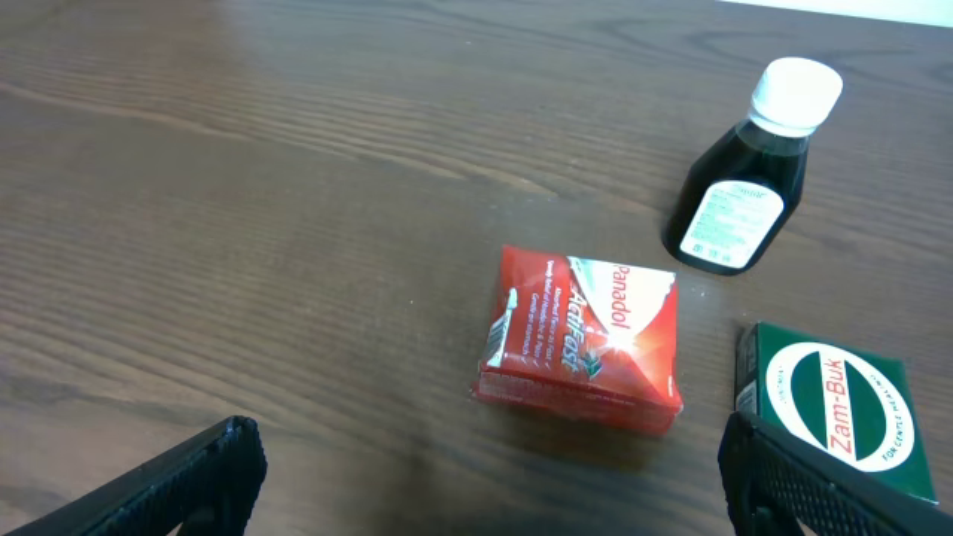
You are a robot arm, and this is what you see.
1. Real-world size check: the red box near (577, 362) or the white cap near (798, 88), which is smaller?
the white cap
2. which direction does the red box near (577, 362) need to be dragged to reach the green Zam-Buk box near (822, 387), right or left?
right
3. hey, in this photo is the white cap near (798, 88) on the left or right side of the red box near (577, 362)?
right
4. vertically in the picture, does the green Zam-Buk box near (822, 387) go down or up to reach the white cap near (798, 88)?
up
